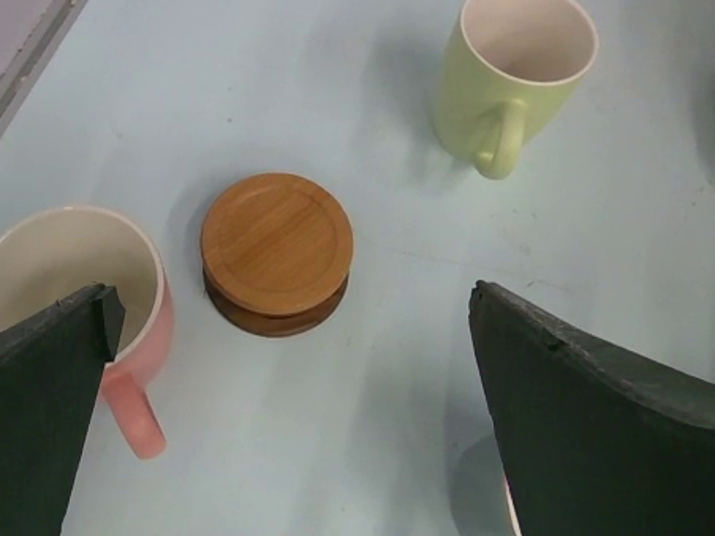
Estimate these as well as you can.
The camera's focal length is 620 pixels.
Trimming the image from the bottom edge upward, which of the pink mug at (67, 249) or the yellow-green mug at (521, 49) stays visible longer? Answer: The yellow-green mug
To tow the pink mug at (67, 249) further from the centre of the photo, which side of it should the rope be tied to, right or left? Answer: Left
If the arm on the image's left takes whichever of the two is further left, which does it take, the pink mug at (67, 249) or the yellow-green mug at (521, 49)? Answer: The pink mug
